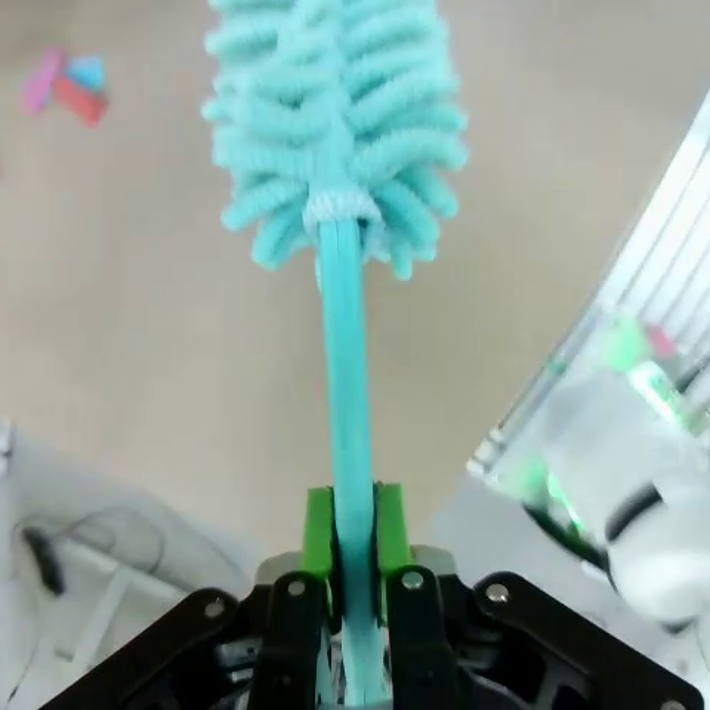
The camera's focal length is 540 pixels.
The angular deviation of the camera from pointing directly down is 25 deg.
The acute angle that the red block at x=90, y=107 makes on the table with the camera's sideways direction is 36 deg.
